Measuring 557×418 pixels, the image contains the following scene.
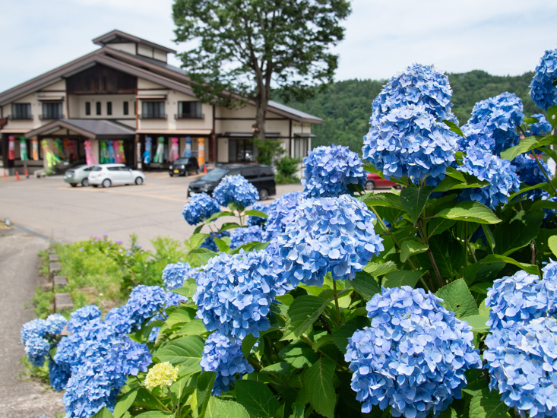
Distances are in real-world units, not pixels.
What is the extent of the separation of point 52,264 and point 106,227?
5482 millimetres

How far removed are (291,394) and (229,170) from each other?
64.0 ft

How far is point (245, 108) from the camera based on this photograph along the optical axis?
3315 cm

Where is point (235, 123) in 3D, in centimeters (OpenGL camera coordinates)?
(-307, 613, -3338)

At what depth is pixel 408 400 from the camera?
1163mm

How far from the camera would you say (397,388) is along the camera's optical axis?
1.18 m

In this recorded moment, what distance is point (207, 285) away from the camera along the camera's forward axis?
155cm

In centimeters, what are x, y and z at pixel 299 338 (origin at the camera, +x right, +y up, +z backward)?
(7, -44, -159)

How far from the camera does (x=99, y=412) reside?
2.13 metres

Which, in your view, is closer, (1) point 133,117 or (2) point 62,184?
(2) point 62,184

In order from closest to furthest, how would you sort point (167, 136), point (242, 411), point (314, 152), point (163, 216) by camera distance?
point (242, 411) < point (314, 152) < point (163, 216) < point (167, 136)

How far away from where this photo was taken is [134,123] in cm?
3478

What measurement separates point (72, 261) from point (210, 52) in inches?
927

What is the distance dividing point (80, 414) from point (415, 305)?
70.0 inches

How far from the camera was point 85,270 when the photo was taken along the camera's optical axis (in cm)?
761

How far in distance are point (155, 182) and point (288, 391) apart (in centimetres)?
2741

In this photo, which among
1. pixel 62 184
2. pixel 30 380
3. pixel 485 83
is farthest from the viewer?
pixel 62 184

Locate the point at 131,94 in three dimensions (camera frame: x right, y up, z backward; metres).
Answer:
(-10.54, 8.27, -34.08)

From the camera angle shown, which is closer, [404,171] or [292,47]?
[404,171]

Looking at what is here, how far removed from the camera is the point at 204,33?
94.4ft

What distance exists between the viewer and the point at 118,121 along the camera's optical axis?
115 ft

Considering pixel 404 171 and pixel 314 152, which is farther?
pixel 314 152

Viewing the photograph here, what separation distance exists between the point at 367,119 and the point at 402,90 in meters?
0.32
